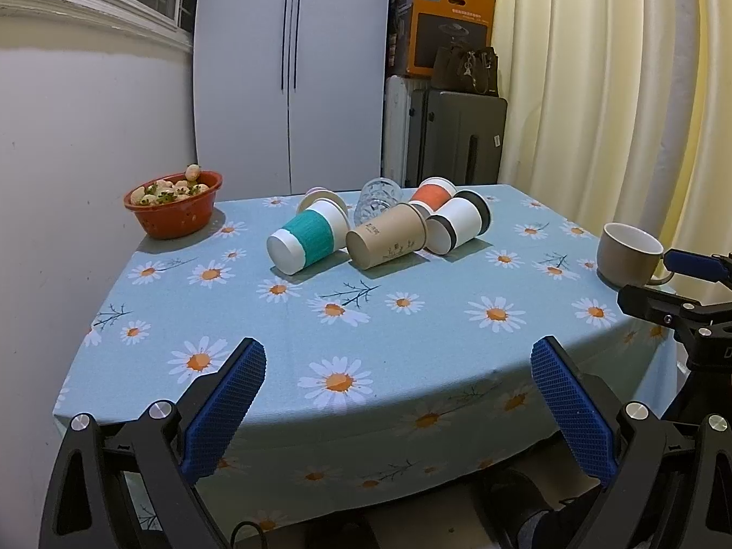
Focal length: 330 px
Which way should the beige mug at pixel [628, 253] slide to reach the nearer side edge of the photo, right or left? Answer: right
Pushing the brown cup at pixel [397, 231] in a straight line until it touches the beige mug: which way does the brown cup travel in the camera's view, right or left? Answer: right
